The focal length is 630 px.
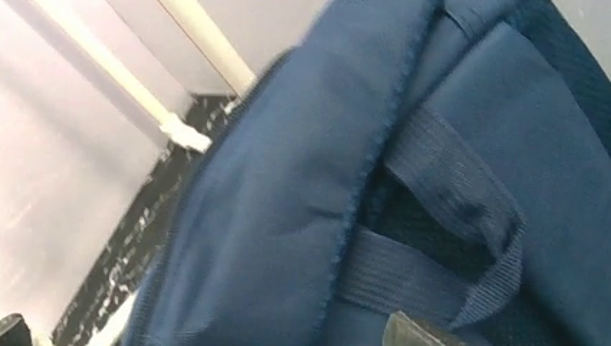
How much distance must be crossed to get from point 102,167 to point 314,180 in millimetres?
839

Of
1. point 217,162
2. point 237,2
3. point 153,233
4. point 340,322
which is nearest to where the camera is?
point 340,322

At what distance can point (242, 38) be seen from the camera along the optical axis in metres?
0.892

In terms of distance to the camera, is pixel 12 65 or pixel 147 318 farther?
pixel 12 65

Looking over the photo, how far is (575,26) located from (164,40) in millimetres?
589

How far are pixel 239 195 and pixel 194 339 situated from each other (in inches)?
1.98

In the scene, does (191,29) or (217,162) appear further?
(191,29)

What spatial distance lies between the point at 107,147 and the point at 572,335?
0.850m

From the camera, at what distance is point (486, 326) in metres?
0.228

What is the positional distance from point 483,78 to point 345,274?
0.081 metres

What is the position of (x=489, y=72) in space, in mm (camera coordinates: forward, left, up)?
(225, -61, 33)

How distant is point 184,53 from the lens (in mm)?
989

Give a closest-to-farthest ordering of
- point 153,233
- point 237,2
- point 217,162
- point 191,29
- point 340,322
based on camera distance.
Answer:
point 340,322 → point 217,162 → point 191,29 → point 237,2 → point 153,233

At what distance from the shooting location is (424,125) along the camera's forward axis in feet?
0.696

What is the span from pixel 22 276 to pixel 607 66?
786 millimetres

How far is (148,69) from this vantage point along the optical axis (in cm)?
102.0

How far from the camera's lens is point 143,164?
1.031 m

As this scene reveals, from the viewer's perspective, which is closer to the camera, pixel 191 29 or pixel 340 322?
pixel 340 322

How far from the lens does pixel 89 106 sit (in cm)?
94.9

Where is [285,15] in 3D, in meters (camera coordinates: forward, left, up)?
(0.810, 0.029, 0.196)

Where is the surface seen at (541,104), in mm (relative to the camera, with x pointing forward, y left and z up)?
(237, -82, 23)

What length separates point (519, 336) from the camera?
23.7 cm

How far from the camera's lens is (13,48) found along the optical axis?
2.773ft
